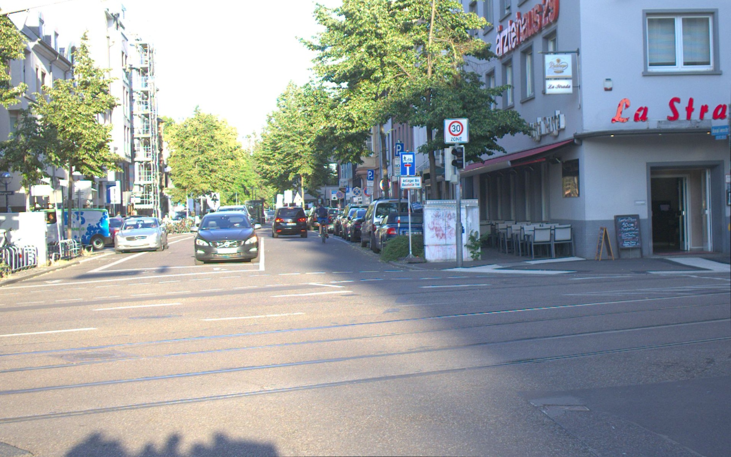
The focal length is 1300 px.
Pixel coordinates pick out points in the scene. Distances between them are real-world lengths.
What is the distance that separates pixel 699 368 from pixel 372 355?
3.21 m

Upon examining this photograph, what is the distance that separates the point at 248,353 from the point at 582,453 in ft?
19.8

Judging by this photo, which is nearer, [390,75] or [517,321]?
[517,321]

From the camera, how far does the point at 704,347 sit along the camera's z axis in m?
12.9

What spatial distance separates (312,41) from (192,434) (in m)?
44.8

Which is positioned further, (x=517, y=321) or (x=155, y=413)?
(x=517, y=321)

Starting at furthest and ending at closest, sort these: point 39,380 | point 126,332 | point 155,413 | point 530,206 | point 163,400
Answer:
point 530,206 → point 126,332 → point 39,380 → point 163,400 → point 155,413

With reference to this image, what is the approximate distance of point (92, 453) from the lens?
7705mm

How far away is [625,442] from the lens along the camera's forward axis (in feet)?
26.1

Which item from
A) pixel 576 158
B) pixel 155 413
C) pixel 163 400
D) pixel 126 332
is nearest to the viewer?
pixel 155 413

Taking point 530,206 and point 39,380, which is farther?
point 530,206

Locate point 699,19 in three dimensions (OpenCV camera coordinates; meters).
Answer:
(8.84, -5.34, 34.32)

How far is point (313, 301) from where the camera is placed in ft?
66.3

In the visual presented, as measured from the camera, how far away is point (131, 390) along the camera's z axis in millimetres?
10625

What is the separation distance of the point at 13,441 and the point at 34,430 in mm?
433

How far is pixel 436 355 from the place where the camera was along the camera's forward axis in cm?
1275

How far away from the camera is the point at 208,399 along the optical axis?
9.99 metres

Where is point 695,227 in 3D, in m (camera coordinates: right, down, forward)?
(9.22, 0.10, 36.23)

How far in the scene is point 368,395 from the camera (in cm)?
1026

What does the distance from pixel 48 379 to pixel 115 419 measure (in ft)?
7.85

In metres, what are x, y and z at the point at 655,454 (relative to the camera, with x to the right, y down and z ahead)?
(1.71, 1.34, 7.64)

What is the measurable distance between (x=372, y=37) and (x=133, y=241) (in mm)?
18372

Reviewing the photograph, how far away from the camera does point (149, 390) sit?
10563 millimetres
